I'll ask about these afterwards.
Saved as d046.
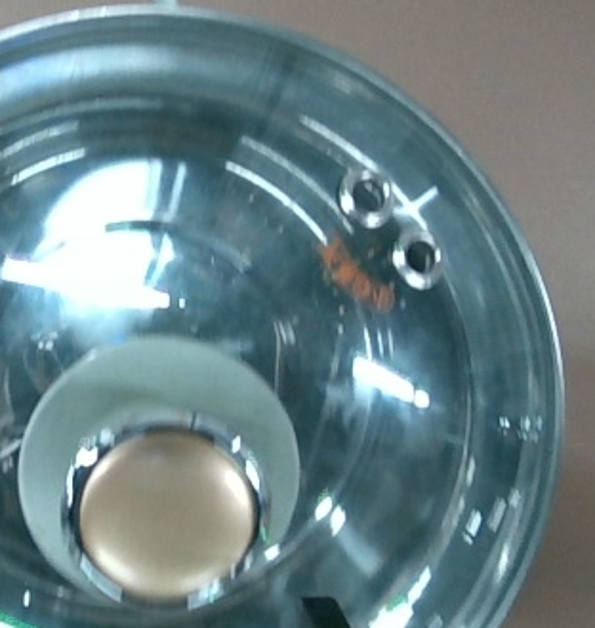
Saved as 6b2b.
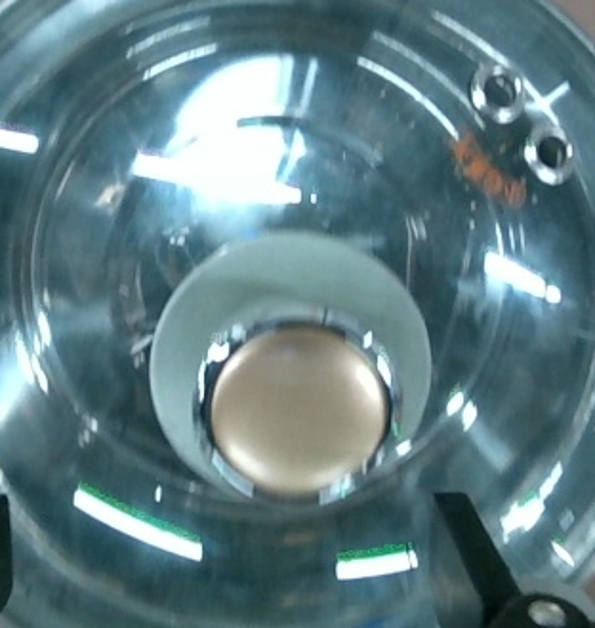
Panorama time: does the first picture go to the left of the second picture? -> no
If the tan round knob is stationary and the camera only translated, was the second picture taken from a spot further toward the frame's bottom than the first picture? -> yes
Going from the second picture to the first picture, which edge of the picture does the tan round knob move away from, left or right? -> right
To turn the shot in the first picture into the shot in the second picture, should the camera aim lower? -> yes
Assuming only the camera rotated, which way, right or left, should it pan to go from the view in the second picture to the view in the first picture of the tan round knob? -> right
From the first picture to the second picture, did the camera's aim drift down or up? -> down
